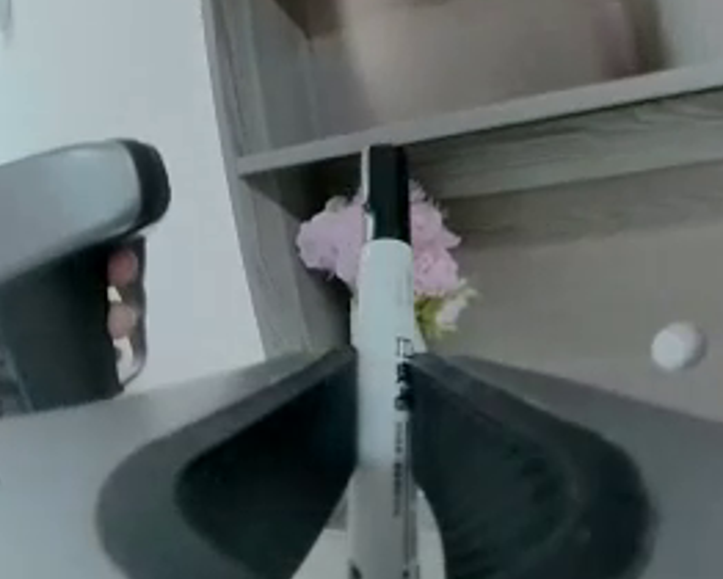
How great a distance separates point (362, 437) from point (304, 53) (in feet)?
1.179

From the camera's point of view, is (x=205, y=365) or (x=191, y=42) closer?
(x=191, y=42)

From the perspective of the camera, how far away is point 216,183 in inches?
20.62

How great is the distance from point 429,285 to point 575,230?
0.136 m

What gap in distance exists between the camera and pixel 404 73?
33.8cm

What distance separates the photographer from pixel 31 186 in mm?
88

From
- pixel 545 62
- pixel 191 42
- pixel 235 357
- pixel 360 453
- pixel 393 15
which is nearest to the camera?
pixel 360 453

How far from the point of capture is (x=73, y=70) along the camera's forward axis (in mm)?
629

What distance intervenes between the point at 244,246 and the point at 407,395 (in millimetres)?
231

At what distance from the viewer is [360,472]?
119mm

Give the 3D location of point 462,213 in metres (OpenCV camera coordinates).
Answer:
(0.091, -0.066, 0.370)

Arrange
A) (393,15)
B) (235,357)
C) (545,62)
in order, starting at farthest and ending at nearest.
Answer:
(235,357) > (393,15) > (545,62)

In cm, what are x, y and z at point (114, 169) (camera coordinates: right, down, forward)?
(-6.3, -2.7, 9.5)

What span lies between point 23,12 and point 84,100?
0.421m

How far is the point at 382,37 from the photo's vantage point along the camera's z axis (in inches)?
13.12

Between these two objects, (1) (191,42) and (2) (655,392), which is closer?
(2) (655,392)

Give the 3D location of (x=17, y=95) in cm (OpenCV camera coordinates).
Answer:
(-84.6, -40.2, 78.2)

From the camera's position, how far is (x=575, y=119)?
0.892 feet

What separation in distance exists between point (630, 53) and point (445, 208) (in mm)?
208

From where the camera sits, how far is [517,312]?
1.253 feet

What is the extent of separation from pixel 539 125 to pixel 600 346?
0.209m

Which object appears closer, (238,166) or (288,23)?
(238,166)

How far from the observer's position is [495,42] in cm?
29.3
